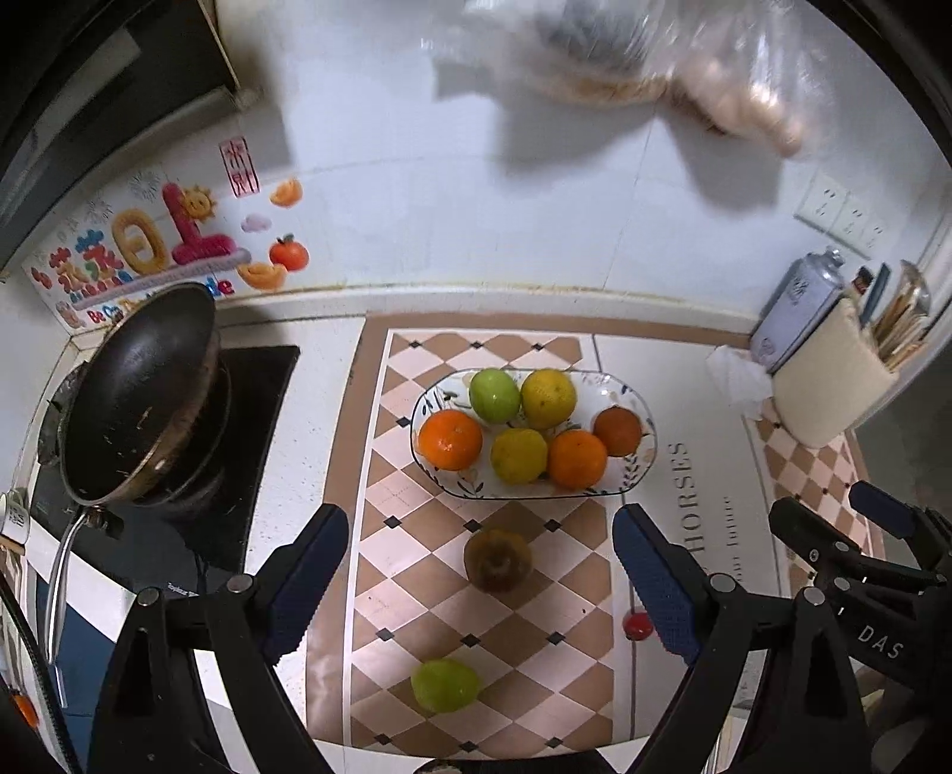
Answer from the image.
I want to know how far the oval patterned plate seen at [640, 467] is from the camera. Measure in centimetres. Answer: about 37.1 cm
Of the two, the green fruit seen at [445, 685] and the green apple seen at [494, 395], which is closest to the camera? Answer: the green fruit
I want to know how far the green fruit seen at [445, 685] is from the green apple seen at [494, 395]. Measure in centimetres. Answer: about 28.5 cm
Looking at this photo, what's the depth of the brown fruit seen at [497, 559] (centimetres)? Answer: about 29.0 cm
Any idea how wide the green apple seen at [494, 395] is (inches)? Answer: about 2.1 in
